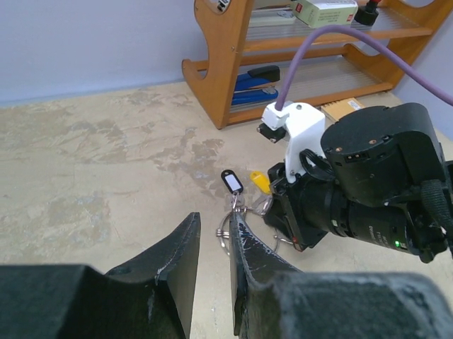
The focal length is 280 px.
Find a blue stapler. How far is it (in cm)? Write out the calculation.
Location: (267, 74)
Endpoints: (253, 69), (257, 102)
Size in the image = √((257 − 253)² + (102 − 69)²) = 33 px
Actual size ≈ 6.4 cm
Distance from the camera = focal length × actual size / size in the image = 280 × 6.4 / 33 = 54.3 cm
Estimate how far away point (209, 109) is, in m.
0.51
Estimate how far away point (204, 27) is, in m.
0.44
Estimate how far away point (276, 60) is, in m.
0.67
